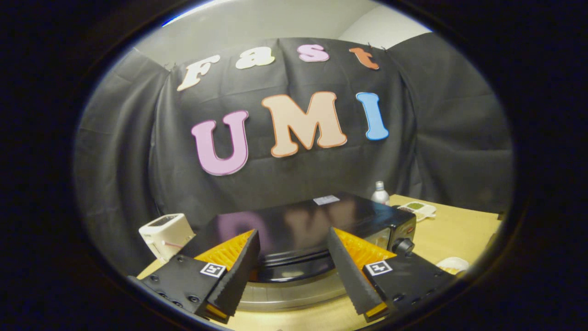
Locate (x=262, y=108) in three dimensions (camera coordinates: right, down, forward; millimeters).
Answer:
(-156, -321, 606)

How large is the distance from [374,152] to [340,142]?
0.202m

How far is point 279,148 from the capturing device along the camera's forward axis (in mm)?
618

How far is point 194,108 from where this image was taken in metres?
0.573

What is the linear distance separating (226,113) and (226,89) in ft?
0.543

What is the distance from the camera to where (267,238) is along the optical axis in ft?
0.574

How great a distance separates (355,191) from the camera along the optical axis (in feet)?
2.221

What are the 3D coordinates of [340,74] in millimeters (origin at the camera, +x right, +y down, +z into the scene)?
(239, -618, 640)

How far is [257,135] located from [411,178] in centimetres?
96.2

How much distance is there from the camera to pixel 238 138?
0.599 m

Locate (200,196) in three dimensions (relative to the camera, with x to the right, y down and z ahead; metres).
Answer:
(-0.456, 0.132, 0.595)

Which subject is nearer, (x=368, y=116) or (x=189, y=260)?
(x=189, y=260)

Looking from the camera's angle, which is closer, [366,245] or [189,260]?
[189,260]

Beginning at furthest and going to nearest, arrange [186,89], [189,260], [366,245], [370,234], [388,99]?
[388,99], [186,89], [370,234], [366,245], [189,260]

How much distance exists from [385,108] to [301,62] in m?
0.558

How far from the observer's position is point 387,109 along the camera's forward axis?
68.5 cm

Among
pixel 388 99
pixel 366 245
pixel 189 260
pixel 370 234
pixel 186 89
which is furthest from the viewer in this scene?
pixel 388 99

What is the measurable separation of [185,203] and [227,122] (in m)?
0.501

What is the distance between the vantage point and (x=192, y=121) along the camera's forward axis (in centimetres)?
57.6

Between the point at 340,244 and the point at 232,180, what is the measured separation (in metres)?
0.591

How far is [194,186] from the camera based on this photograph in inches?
23.20

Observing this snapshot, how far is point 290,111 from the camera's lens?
2.020 ft
